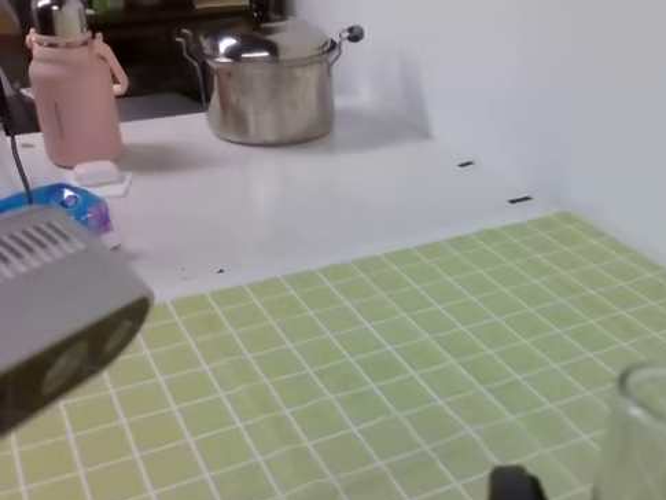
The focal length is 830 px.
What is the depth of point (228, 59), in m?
1.21
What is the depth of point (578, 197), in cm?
101.8
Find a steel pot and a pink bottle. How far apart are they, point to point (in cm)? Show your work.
Steel pot: at (267, 78), depth ≈ 121.7 cm
Pink bottle: at (77, 76), depth ≈ 112.1 cm
Gap in the image plane ≈ 23.5 cm
Depth gap = 121.7 - 112.1 = 9.6 cm
Distance = √(gap in the image plane² + depth gap²) = √(23.5² + 9.6²) = 25.4 cm
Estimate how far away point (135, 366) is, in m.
0.73
